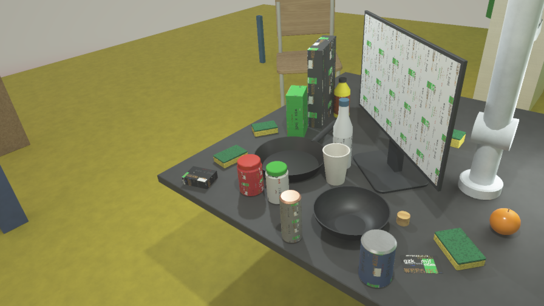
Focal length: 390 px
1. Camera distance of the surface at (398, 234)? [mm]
Seen from the camera, the surface at (398, 234) lies at a depth of 989 millimetres.
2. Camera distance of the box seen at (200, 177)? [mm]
Seen from the camera, the box seen at (200, 177) lies at a depth of 1213 millimetres.
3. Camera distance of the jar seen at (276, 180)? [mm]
Seen from the camera, the jar seen at (276, 180) lies at a depth of 1071 millimetres.
